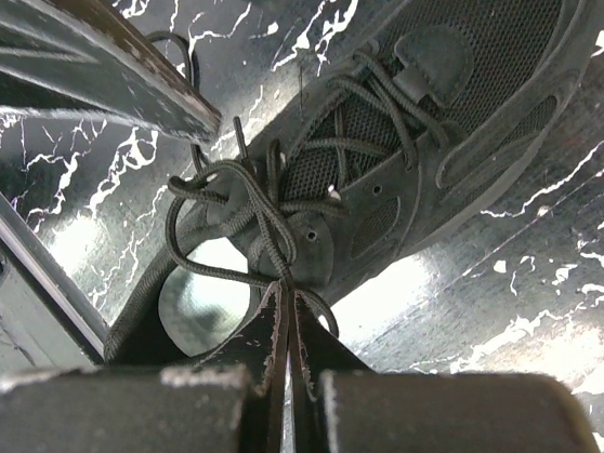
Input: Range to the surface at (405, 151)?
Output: 16.0 centimetres.
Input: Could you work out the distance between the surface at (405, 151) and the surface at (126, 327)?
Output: 14.7 centimetres.
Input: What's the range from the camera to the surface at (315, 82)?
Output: 17.5 centimetres.
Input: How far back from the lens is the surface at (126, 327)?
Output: 19.6 centimetres.
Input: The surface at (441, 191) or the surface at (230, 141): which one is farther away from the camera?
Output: The surface at (230, 141).
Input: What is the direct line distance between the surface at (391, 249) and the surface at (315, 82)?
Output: 7.9 centimetres.
